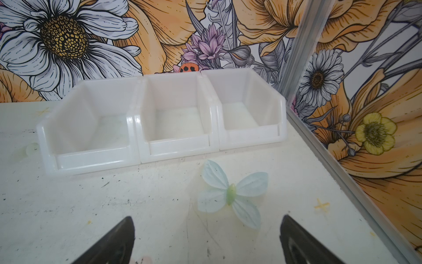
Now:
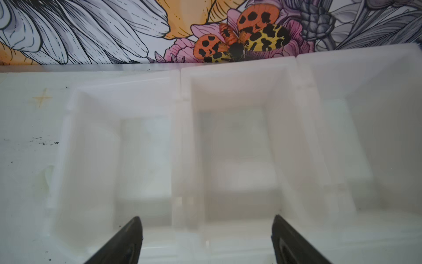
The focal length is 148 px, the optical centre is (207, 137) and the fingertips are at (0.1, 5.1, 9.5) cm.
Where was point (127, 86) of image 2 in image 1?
[112, 83]
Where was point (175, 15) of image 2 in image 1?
[146, 68]
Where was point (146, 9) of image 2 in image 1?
[130, 64]
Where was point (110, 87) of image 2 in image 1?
[102, 83]
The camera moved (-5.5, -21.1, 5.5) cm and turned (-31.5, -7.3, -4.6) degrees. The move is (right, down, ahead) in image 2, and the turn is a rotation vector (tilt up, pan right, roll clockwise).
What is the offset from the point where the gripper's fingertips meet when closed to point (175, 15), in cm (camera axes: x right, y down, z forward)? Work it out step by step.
In image 1: (146, 68)
Lens distortion: small
Corrected for the turn = (146, 68) rotated by (31.5, 7.3, 4.6) degrees = (150, -84)
Shift in y = -84 - 15 = -99 px
Pixels from centre = -84 - 137 = -221 px
Depth = (focal length · move down - pixels from centre · move ahead) / shift = (148 · (-21.1) - (-221) · 5.5) / (-99) = (-3122.8 - (-1215.5)) / (-99) = -1907.3 / (-99) = 19.3 cm
Right of the camera ≈ -4.1 cm
Down from the camera ≈ -14.9 cm
Offset = (right, down, depth) - fingertips = (-4.1, -14.9, 19.3) - (0.1, 5.1, 9.5) = (-4.2, -20.0, 9.8) cm
Would closing now pinch that exact spot? no
